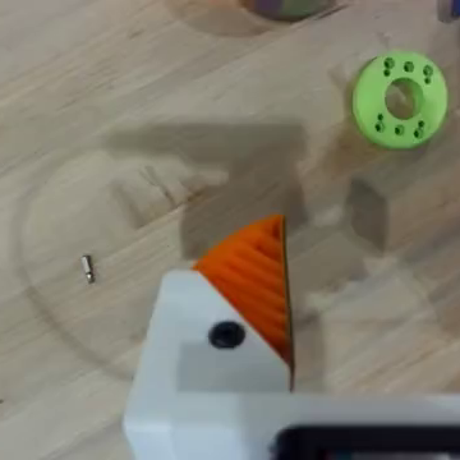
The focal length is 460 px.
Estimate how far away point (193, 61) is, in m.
0.427
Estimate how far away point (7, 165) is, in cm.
39.7
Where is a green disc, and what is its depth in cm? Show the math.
Location: (405, 68)
Endpoints: (399, 51), (399, 147)
Size in pixels = 147 - 51 = 96 px
Actual size ≈ 8.8 cm
Depth = focal length · actual size / size in pixels = 460 · 8.8 / 96 = 42.2 cm
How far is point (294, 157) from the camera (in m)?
0.447
